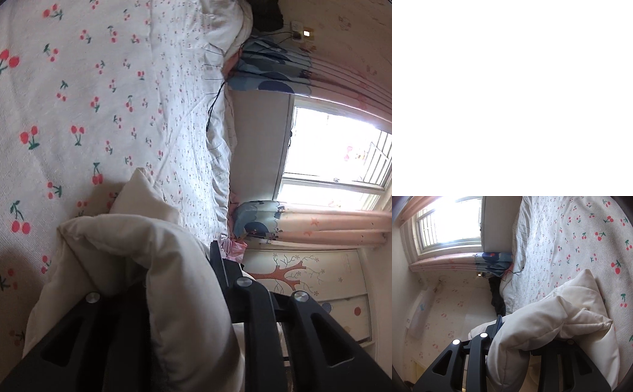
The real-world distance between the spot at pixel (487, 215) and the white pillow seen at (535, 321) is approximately 104.8 cm.
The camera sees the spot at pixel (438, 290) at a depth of 155.2 cm.
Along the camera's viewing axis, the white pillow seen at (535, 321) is 6.3 cm out.
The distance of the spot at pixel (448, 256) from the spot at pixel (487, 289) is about 86.6 cm.
